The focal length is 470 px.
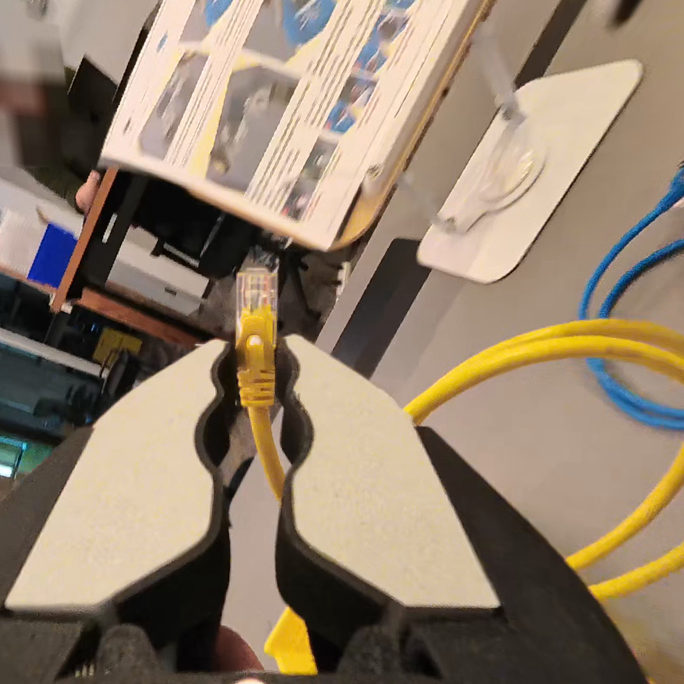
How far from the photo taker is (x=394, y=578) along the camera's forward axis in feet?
0.216

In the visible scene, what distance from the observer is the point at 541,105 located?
0.592 m

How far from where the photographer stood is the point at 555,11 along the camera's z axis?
2.146 ft

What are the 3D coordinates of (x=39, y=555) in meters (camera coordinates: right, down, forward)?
(-0.044, 0.031, 0.059)

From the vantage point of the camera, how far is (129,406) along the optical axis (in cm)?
9.1

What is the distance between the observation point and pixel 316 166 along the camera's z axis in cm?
48.1

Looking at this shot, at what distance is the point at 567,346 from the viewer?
5.78 inches

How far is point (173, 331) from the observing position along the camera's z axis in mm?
2751

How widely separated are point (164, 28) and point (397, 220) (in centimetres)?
40.0

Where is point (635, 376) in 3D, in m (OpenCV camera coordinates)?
(0.204, 0.029, 0.391)

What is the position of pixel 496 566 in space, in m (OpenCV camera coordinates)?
(0.021, 0.032, 0.070)

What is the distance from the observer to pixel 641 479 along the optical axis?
356 millimetres

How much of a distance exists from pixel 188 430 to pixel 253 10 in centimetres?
56.0

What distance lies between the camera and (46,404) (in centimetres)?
399.0

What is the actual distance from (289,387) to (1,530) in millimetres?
62
